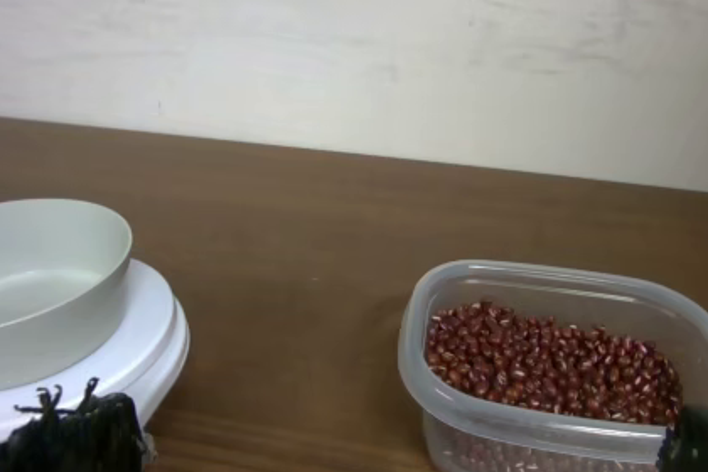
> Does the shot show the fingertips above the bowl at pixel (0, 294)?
no
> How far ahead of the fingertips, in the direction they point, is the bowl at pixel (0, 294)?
approximately 19.1 cm
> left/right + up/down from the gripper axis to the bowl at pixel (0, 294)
left: 23.4 cm; down: 9.2 cm
